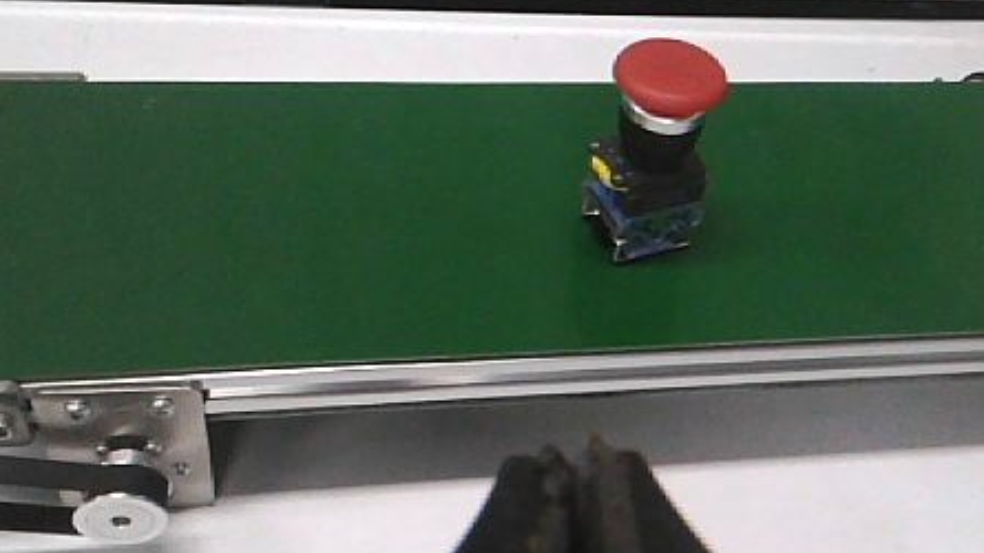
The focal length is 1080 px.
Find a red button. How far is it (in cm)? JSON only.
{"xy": [675, 80], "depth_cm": 34.7}
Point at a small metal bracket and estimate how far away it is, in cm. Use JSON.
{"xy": [93, 423], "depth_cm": 34.3}
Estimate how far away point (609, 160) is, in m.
0.374
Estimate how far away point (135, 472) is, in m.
0.341
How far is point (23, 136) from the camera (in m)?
0.406
